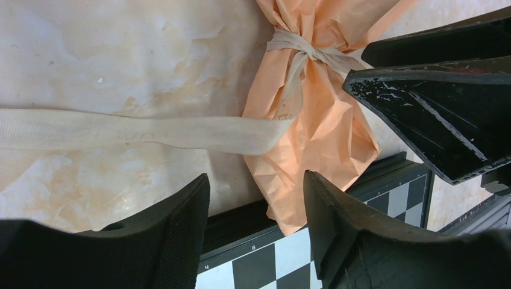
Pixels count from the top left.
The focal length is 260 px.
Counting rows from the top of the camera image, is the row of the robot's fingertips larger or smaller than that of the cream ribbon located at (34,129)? Larger.
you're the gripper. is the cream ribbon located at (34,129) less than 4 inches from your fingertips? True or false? False.
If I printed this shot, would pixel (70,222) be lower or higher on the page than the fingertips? Lower.
